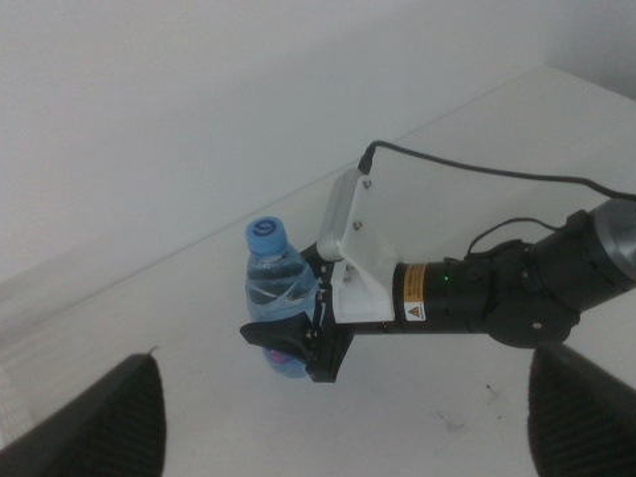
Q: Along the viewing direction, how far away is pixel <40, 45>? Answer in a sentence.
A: Relative to the camera, pixel <40, 45> sits at a depth of 53 cm.
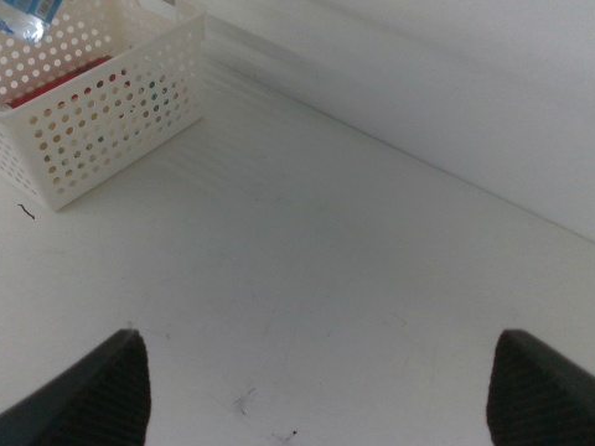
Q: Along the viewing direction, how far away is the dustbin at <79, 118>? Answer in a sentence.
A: Relative to the camera, the dustbin at <79, 118> sits at a depth of 57 cm.
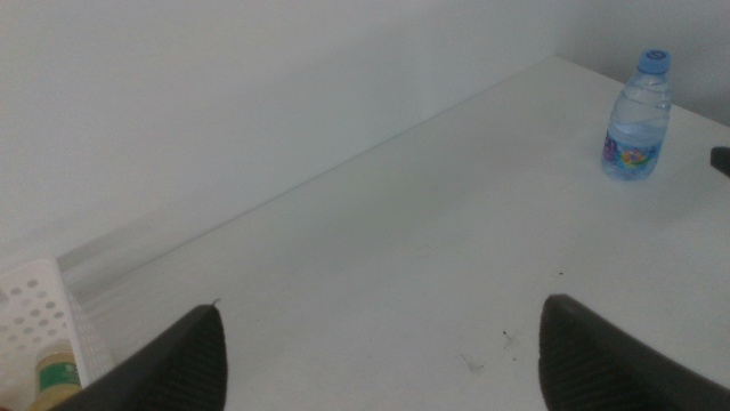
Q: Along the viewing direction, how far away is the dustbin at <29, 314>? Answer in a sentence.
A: Relative to the camera, the dustbin at <29, 314> sits at a depth of 52 cm.
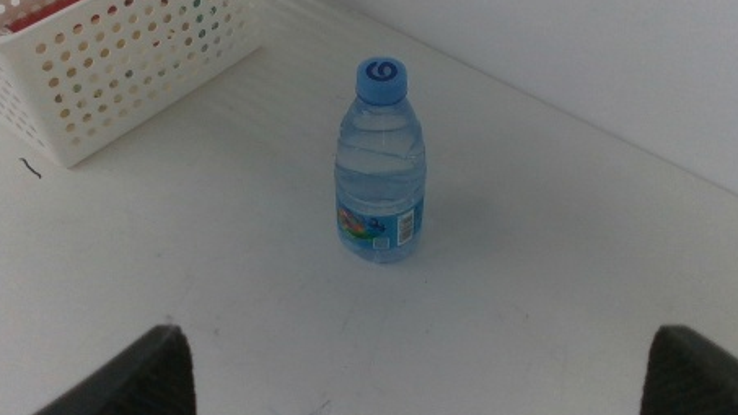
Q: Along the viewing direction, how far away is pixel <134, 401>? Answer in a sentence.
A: Relative to the camera, pixel <134, 401> sits at a depth of 9 cm.
